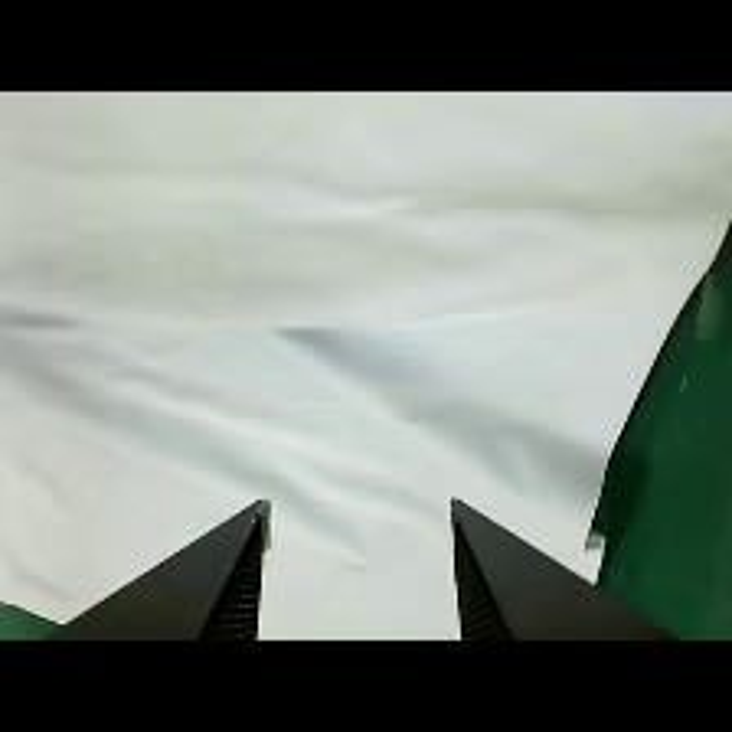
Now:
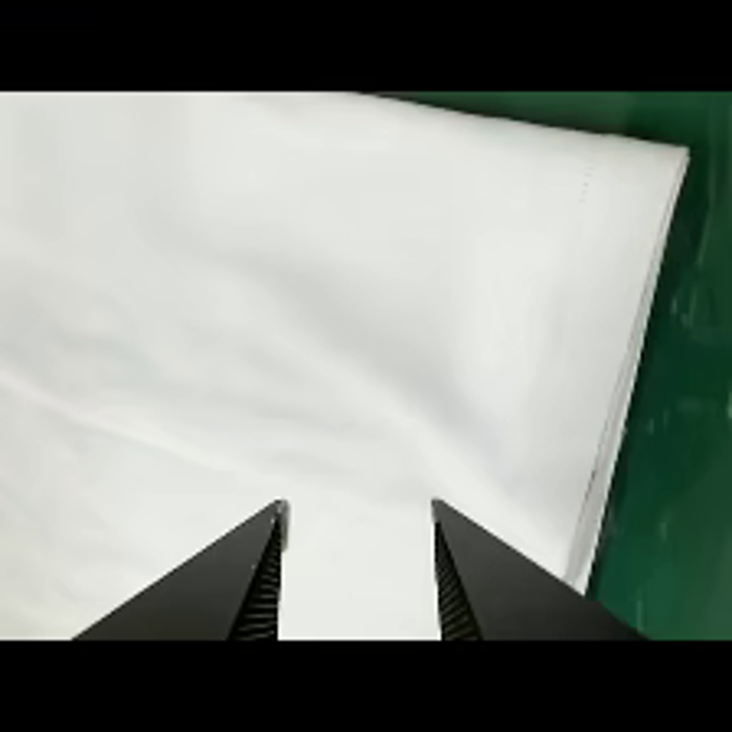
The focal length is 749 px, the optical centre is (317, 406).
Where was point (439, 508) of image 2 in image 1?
on the gripper
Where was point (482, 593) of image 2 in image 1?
on the gripper
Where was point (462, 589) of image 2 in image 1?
on the gripper
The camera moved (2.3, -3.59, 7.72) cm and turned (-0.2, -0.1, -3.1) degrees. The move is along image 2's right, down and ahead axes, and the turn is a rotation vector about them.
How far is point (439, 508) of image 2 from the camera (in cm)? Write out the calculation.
Same point in image 1: it moves with the camera, so can't triangulate
Depth by eye ≈ 16.1 cm
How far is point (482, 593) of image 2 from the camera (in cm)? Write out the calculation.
Same point in image 1: it moves with the camera, so can't triangulate
Depth by eye ≈ 12.2 cm
